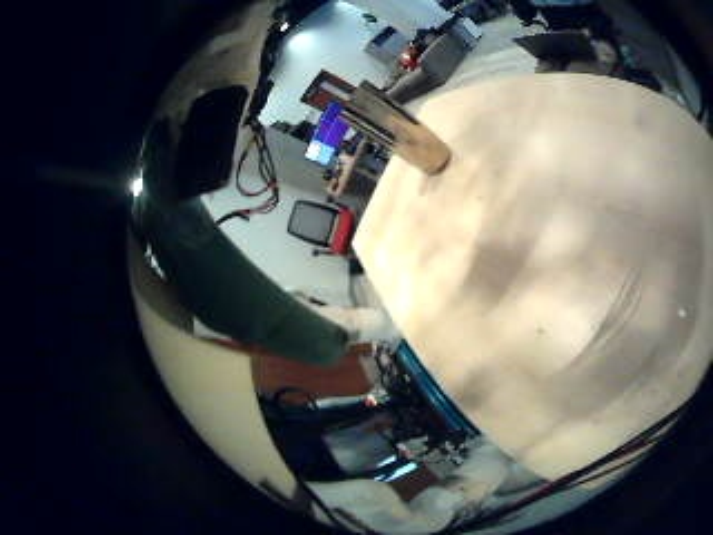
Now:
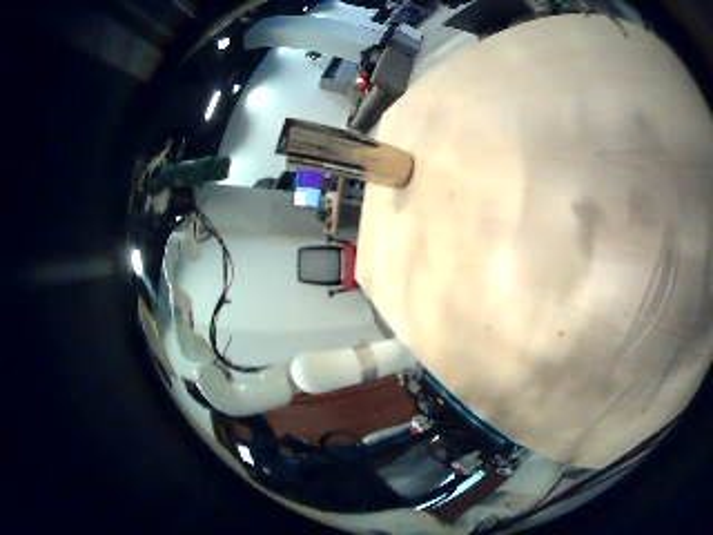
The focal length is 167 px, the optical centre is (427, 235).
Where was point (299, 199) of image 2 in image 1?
[311, 152]
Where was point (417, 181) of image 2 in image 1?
[448, 174]
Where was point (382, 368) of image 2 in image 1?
[363, 335]
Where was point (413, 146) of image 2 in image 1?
[452, 140]
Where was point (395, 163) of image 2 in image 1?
[433, 151]
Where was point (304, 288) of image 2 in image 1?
[290, 240]
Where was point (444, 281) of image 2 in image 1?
[449, 269]
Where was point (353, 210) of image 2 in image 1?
[359, 178]
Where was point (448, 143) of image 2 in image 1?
[488, 152]
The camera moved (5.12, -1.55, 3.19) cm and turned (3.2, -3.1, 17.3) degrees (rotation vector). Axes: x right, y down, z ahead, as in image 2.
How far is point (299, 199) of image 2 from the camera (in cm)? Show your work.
In image 1: (311, 152)
Lens distortion: too large to triangulate
Depth by eye: about 167.3 cm
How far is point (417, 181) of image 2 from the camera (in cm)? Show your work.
In image 1: (448, 174)
Lens distortion: small
Without the rotation = (448, 174) rotated by (-3.2, 3.1, -17.3) degrees = (439, 179)
Parallax in x = 439 - 417 = 22 px
Pixels from centre = 439 - 427 = 12 px
Depth = (focal length * move right - pixels from centre * move ahead) / parallax = (167 * 5.12 - 12 * 3.19) / 22 = (855.04 - 38.28) / 22 = 816.76 / 22 = 37.1 cm
